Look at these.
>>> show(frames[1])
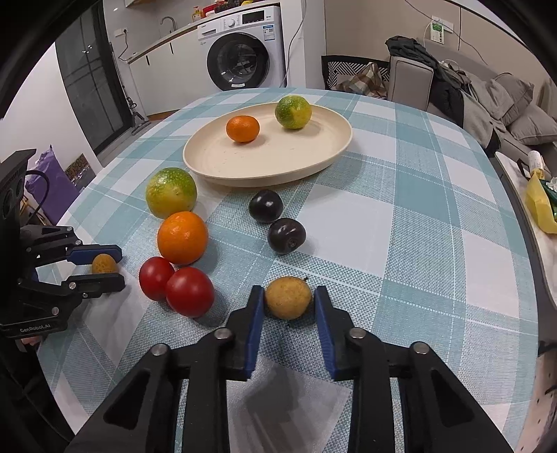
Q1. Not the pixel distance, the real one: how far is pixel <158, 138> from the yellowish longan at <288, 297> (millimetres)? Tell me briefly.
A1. Somewhere around 422 mm.

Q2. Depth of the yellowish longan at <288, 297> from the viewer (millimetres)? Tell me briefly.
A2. 109 mm.

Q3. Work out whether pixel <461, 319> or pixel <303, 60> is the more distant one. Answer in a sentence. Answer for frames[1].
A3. Pixel <303, 60>, it's more distant.

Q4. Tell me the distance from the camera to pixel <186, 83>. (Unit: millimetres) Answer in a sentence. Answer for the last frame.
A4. That's 1359 mm.

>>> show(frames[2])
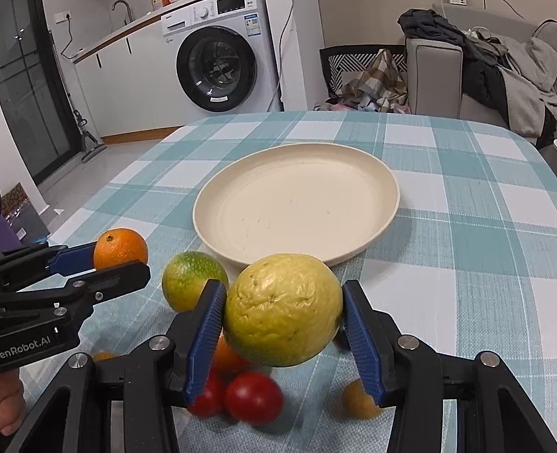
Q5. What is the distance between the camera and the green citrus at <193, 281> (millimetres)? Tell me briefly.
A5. Close to 180 mm.

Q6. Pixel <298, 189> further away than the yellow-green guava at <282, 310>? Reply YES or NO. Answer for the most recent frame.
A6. YES.

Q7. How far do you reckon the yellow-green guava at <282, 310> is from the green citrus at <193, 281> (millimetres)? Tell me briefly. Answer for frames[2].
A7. Close to 103 mm.

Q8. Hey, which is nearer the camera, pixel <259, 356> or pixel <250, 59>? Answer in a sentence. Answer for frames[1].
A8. Pixel <259, 356> is closest.

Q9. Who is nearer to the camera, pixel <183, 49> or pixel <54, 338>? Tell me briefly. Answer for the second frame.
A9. Should be pixel <54, 338>.

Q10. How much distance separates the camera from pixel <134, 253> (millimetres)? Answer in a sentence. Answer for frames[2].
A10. Its depth is about 168 mm.

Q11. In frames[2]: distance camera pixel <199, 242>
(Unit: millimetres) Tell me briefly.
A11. Around 285 mm.

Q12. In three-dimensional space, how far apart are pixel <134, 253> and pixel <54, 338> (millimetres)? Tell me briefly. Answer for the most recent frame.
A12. Just about 88 mm.

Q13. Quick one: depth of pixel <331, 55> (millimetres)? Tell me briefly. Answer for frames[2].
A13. About 1600 mm from the camera.

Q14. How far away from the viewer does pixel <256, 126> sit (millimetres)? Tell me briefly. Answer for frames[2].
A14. Approximately 516 mm.

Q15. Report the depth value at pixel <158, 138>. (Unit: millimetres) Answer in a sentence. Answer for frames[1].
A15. Pixel <158, 138> sits about 338 mm away.

